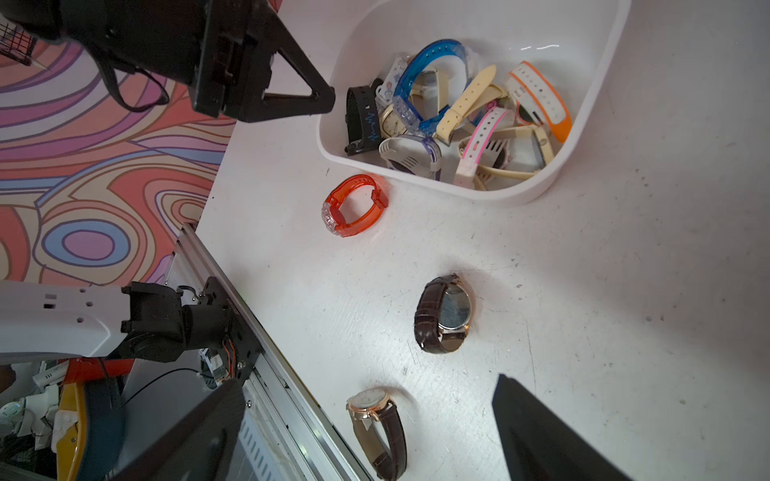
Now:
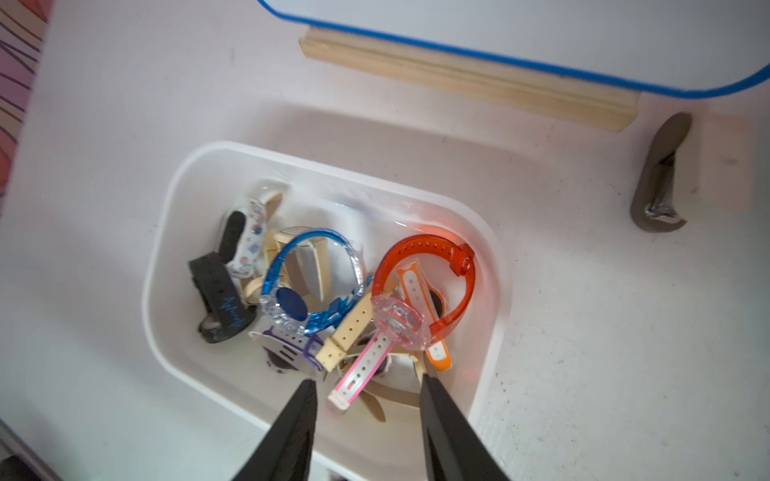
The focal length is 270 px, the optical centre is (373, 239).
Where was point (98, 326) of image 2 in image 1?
[269, 186]
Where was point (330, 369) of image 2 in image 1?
[447, 141]
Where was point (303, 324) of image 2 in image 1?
[424, 123]
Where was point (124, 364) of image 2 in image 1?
[282, 210]
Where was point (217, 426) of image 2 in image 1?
[340, 248]
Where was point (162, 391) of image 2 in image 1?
[305, 226]
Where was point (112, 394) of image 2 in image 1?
[271, 232]
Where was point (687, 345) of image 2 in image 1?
out of view
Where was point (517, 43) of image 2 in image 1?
out of view
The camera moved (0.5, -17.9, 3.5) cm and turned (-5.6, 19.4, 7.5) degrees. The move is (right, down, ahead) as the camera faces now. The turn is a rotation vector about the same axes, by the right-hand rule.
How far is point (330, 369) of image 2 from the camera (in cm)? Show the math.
Match in image 1: (447, 141)
Lens distortion: small, but non-square pixels can throw off triangulation
Estimated depth ≈ 18.4 cm
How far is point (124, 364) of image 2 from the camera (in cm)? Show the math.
Match in image 1: (282, 210)
Lens distortion: small, but non-square pixels can throw off triangulation
Estimated depth ≈ 29.6 cm
